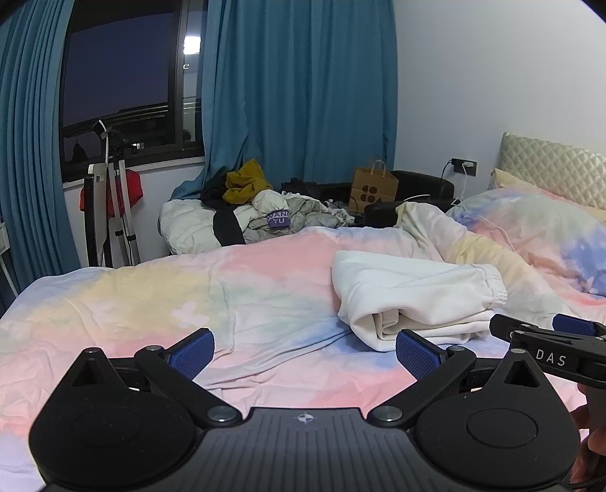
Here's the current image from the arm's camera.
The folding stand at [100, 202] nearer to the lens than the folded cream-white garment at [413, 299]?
no
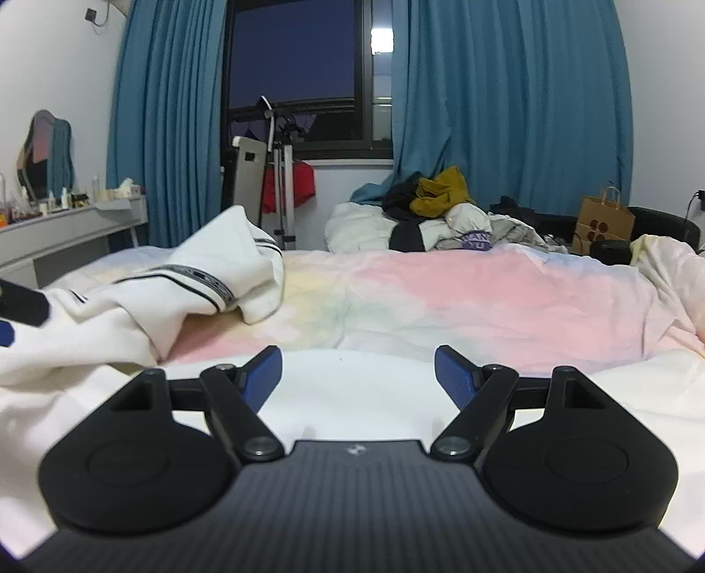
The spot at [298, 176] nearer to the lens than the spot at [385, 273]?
no
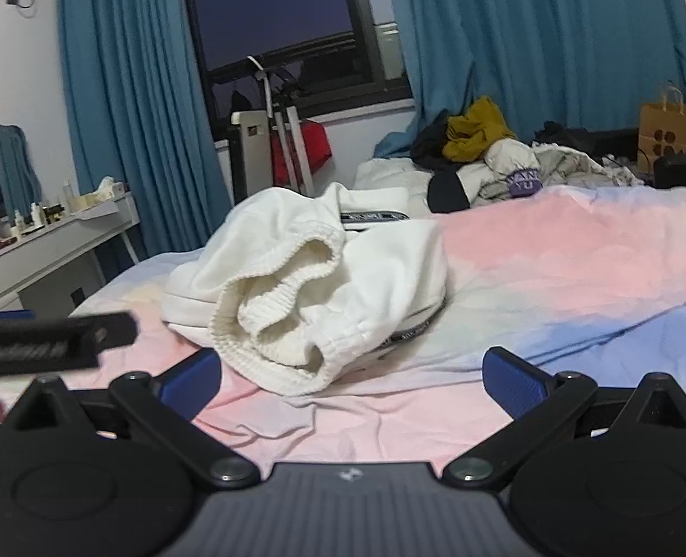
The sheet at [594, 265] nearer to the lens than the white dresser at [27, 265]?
yes
